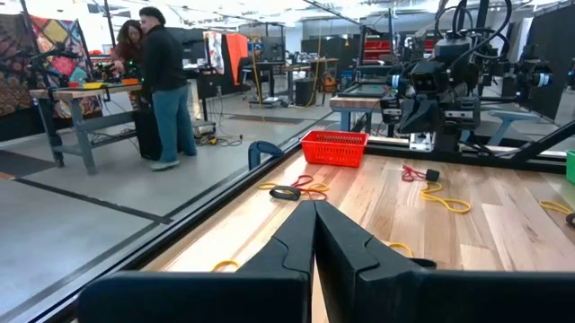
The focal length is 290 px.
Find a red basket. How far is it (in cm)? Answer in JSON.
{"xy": [332, 147], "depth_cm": 66.0}
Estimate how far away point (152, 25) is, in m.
2.709
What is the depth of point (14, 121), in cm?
368.6
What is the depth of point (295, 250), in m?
0.067
